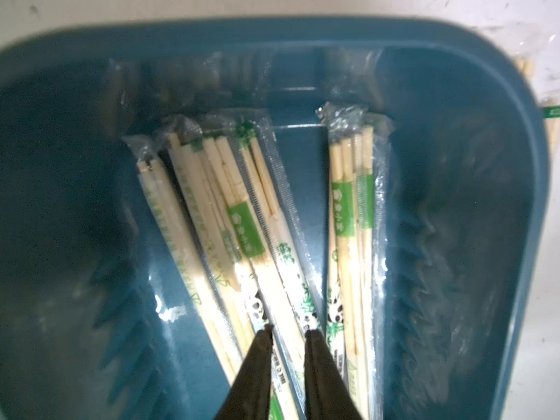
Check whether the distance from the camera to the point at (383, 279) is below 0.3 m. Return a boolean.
True
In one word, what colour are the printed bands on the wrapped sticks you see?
Green
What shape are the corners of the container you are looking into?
Rounded
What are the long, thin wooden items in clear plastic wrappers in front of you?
They are wrapped disposable chopsticks.
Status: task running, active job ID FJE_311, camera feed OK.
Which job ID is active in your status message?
The active job ID is FJE_311.
